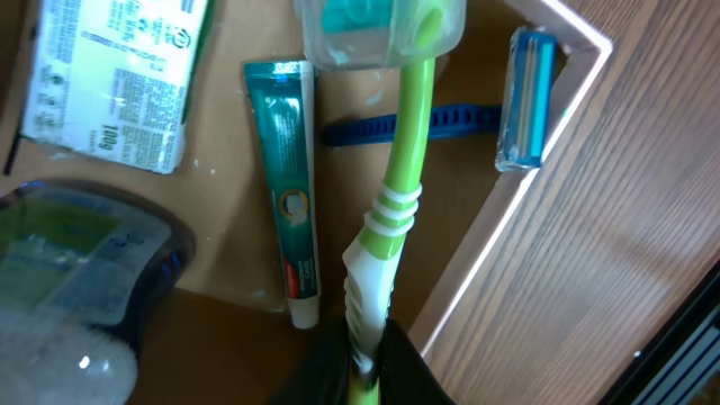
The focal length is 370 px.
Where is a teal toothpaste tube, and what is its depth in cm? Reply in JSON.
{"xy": [281, 80], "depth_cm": 16.9}
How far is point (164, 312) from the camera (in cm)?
19.2
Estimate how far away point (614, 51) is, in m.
0.215
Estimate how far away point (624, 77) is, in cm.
22.2
